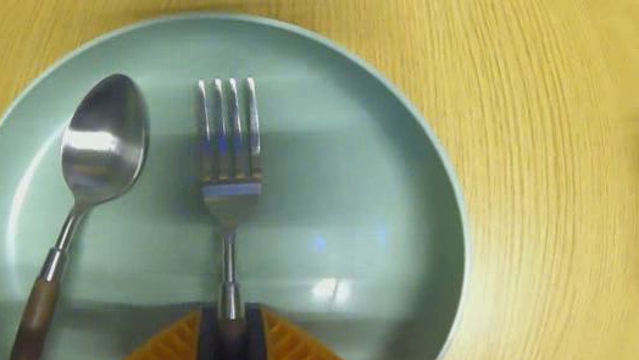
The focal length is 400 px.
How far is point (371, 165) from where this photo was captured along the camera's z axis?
153 mm

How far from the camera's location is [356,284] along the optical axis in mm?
144

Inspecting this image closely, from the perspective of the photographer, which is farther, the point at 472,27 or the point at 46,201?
the point at 472,27

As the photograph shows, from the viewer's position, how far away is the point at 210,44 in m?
0.154

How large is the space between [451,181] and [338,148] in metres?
0.046

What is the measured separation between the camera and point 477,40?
0.591 feet

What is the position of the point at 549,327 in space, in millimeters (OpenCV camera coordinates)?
(107, 75, 147)

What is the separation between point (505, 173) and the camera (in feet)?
0.536

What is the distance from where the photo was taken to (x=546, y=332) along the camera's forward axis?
0.146 meters

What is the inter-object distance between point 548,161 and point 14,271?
0.805 ft

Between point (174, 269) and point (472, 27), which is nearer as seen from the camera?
point (174, 269)

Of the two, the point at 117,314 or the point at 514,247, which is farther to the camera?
the point at 514,247

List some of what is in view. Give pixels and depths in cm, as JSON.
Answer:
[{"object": "spoon", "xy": [84, 197], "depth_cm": 14.0}, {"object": "round wooden table", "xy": [522, 72], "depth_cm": 17.7}, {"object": "fork", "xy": [231, 165], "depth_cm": 14.9}, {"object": "plate", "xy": [350, 197], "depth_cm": 15.1}]

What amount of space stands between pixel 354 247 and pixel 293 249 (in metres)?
0.023

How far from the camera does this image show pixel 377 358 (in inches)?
5.41

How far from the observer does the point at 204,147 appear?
5.89 inches

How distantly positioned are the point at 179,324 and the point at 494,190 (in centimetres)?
13.8

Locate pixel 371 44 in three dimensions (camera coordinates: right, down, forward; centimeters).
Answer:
(2.6, -7.1, 17.5)
